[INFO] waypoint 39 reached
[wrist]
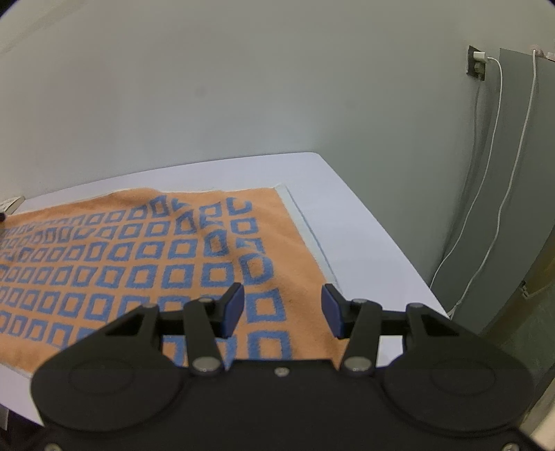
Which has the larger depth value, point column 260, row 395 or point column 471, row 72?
point column 471, row 72

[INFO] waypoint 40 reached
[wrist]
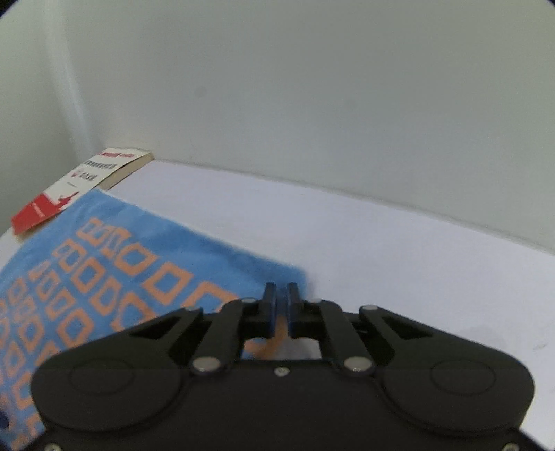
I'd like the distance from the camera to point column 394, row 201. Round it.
roughly 0.27 metres

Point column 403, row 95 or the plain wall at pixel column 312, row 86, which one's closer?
point column 403, row 95

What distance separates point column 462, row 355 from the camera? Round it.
roughly 0.06 metres

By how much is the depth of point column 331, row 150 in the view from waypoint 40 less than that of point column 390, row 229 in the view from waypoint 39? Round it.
0.48 metres

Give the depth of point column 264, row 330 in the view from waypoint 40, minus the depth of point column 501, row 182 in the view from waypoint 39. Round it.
-0.41 metres

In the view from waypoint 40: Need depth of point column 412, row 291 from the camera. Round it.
roughly 0.19 metres

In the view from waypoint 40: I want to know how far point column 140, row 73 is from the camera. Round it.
roughly 0.31 metres

